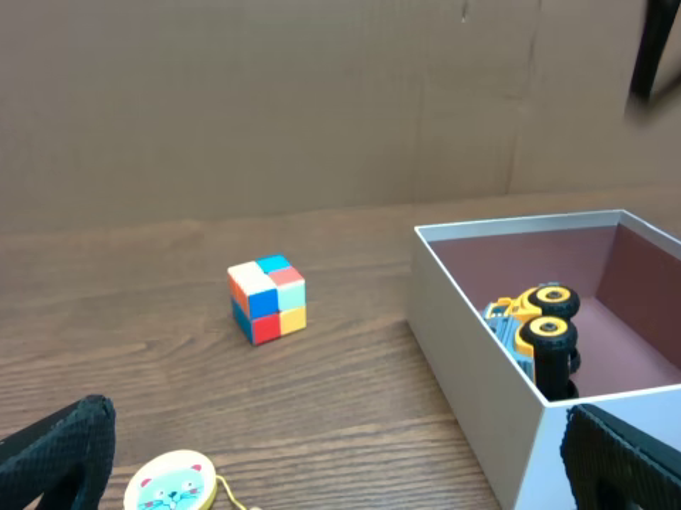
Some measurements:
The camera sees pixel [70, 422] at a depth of 8.0 cm.
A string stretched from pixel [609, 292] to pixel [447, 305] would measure 20.7 cm.
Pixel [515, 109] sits 61.2 cm from the camera.
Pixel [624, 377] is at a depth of 34.5 cm.
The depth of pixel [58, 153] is 52.9 cm.
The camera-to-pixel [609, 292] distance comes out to 42.0 cm.
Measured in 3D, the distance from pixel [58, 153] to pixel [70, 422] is 54.9 cm.
